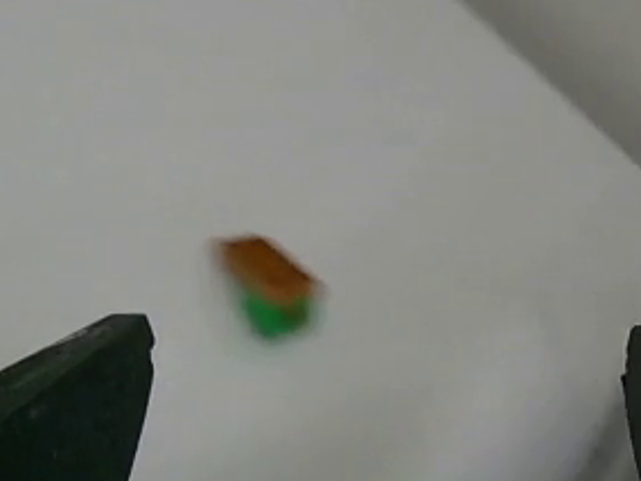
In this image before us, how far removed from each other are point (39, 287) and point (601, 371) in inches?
14.87

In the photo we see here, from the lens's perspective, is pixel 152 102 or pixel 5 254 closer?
pixel 5 254

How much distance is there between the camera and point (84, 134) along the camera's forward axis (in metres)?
0.552

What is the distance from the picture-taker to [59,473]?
0.388 feet

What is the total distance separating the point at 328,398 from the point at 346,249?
0.111 metres

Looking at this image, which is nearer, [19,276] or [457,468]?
[19,276]

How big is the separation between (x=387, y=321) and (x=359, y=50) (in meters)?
0.249

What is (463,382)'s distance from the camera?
55.9cm

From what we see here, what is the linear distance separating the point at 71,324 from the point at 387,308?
194mm

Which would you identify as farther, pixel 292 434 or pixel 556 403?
pixel 556 403

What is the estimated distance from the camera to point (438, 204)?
2.110ft

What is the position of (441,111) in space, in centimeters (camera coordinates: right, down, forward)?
(9.8, -10.3, 70.6)

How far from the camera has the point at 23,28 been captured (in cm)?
58.0

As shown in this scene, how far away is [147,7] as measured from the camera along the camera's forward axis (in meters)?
0.638

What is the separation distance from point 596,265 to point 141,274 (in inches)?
14.09

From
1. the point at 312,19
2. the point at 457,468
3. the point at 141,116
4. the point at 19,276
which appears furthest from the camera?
the point at 312,19

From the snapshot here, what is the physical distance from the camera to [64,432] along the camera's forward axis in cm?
12.0

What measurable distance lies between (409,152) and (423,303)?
0.133 metres

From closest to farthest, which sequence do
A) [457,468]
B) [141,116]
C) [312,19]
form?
[457,468] < [141,116] < [312,19]

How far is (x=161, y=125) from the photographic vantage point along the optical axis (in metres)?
0.581

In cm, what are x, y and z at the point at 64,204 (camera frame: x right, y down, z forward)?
(-14.3, -2.0, 51.8)

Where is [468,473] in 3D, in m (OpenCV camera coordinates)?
(0.089, 0.139, 0.522)

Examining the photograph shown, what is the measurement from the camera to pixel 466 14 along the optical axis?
2.636 feet
